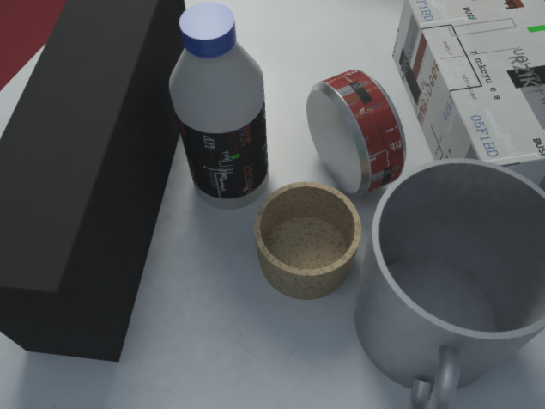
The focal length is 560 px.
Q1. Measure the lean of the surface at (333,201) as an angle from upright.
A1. Roughly 1°.

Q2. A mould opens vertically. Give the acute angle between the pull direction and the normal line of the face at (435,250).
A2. Roughly 87°.

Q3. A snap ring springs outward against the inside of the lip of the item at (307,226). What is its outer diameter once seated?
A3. Roughly 61 mm.

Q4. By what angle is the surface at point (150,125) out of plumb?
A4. Roughly 0°.

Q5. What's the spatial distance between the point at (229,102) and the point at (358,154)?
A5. Roughly 91 mm.

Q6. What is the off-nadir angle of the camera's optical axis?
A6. Roughly 32°.

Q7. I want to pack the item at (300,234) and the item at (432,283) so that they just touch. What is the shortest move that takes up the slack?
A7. Roughly 8 mm.

